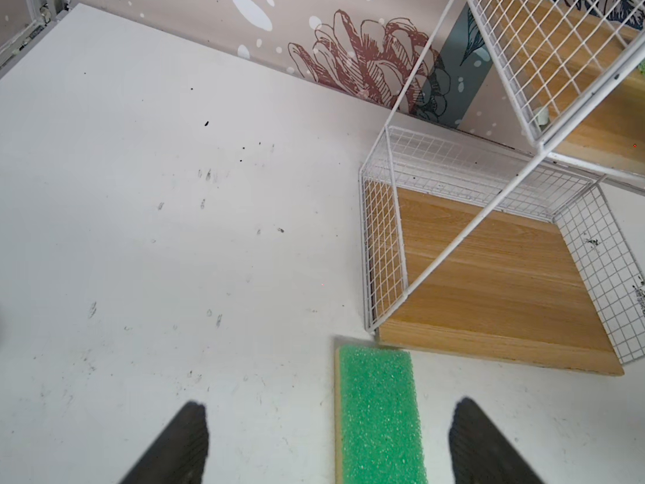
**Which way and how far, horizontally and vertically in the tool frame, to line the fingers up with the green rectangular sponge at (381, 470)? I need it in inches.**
right by 1.7 inches, then down by 8.6 inches

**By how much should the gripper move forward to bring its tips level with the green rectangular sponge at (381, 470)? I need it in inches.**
4.5 inches

